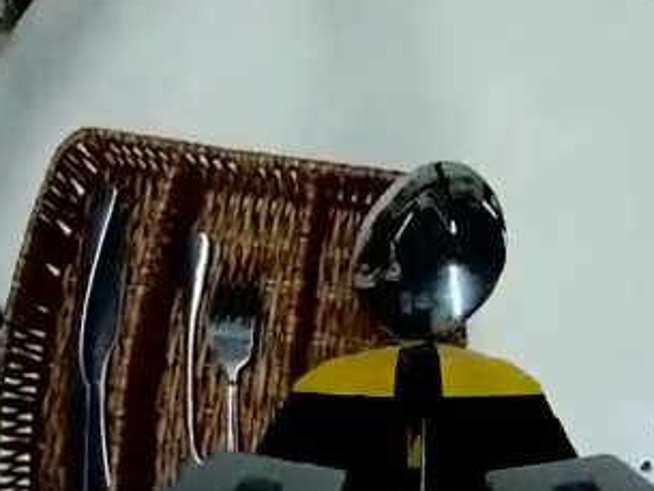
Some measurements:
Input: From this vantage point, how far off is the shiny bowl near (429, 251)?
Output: It's 12.6 centimetres away.
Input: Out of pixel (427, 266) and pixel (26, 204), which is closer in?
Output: Pixel (427, 266).
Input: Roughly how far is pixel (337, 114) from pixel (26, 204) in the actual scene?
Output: ~25.5 centimetres
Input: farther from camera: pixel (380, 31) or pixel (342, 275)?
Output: Farther: pixel (380, 31)
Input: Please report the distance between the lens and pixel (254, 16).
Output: Estimated at 35.2 centimetres.
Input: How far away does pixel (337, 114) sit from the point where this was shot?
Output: Its depth is about 31.6 centimetres.
